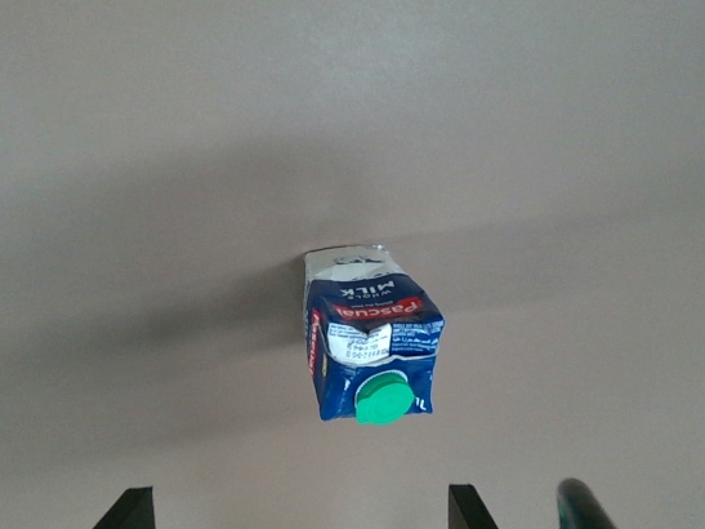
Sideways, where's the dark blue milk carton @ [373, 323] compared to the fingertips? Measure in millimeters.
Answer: right by 33
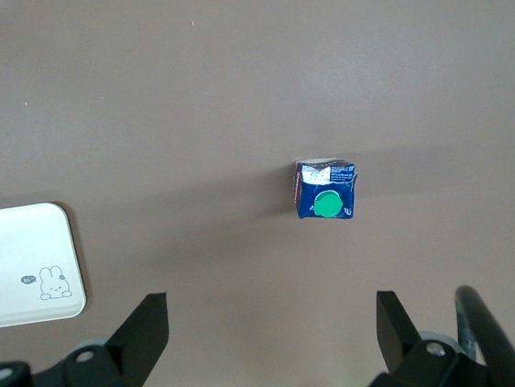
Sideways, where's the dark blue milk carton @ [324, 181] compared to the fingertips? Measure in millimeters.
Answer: right by 48
